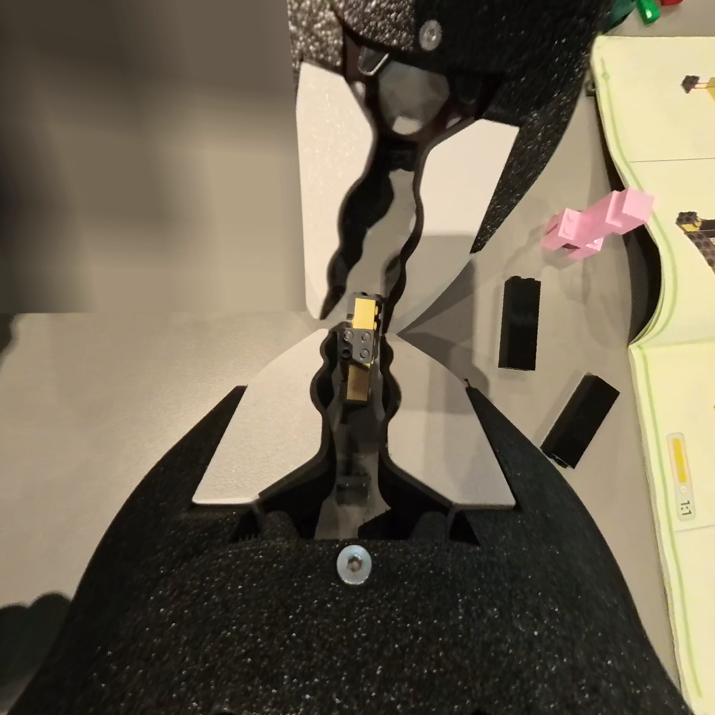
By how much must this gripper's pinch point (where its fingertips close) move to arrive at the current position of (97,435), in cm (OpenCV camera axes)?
(-12.7, 4.8, 0.3)

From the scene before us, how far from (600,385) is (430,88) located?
16.1 centimetres

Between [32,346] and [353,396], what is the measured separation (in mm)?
159

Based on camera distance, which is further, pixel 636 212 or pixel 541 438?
pixel 541 438

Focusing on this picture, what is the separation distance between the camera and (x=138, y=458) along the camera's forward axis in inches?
5.80

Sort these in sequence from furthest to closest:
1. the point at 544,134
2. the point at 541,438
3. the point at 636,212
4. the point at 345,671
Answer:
the point at 541,438, the point at 636,212, the point at 544,134, the point at 345,671

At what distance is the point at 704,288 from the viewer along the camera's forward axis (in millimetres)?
150

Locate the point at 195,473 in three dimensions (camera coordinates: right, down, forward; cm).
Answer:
(-3.7, 2.6, 6.8)

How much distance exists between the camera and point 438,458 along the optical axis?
0.235ft

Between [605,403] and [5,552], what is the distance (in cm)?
30.4

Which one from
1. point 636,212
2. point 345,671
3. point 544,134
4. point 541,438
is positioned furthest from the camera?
point 541,438

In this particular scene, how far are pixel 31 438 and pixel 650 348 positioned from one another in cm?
32.5

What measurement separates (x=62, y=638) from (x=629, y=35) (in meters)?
0.348

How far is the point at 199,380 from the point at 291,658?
13.6 centimetres

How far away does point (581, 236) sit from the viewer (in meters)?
0.155

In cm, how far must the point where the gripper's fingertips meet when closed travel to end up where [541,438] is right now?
11.6

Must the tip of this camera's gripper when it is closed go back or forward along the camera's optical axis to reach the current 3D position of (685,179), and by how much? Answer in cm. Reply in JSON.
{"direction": "forward", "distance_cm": 2.1}

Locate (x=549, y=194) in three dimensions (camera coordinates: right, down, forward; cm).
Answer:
(11.1, -9.4, 17.3)

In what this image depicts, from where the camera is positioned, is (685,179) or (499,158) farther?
(685,179)

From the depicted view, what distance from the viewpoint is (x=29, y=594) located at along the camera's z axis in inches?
5.49

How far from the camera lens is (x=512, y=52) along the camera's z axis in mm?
83

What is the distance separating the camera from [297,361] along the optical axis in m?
0.104

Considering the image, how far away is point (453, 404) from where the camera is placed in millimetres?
88

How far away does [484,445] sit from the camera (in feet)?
0.247

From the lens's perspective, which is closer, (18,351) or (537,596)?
(537,596)

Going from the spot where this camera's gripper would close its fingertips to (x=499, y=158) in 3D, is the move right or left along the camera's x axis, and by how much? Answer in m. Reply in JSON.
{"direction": "right", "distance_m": 0.047}

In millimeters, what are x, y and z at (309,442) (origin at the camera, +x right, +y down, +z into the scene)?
(-12, 21, 75)
